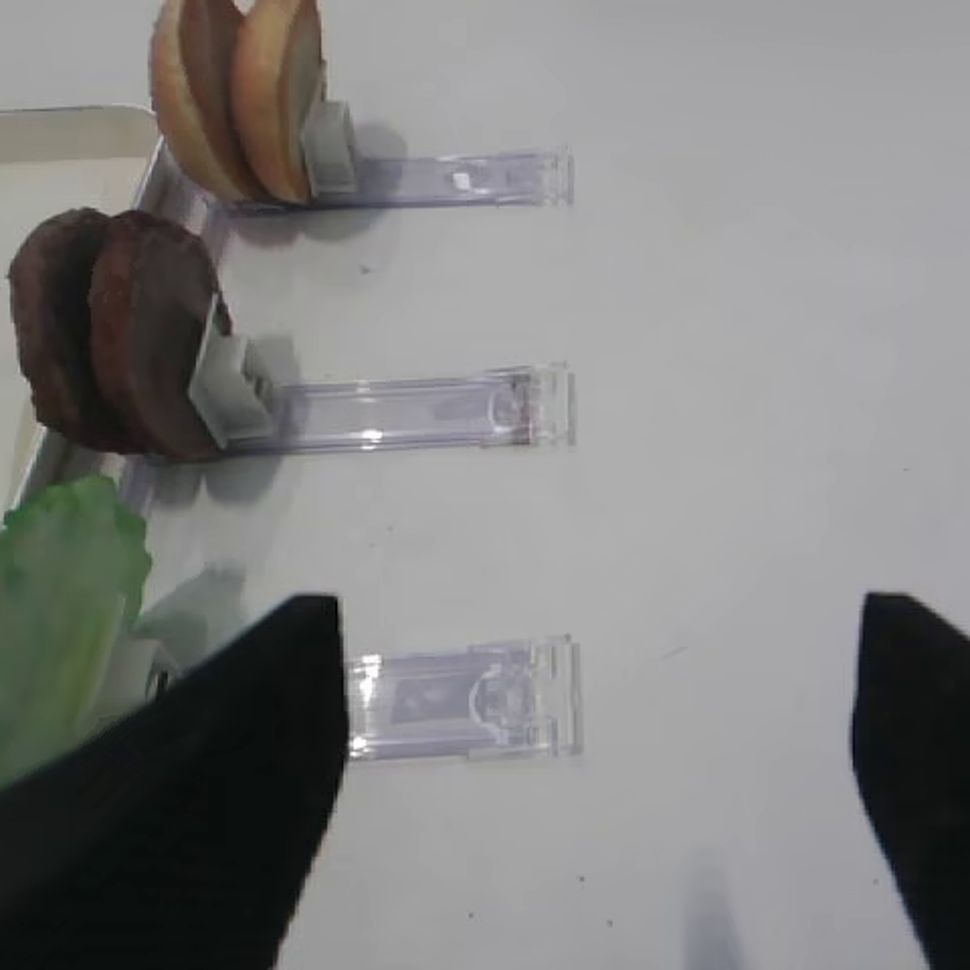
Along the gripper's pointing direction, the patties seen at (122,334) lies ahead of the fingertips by 209 mm.
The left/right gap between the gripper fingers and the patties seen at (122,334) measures 153 mm to the left.
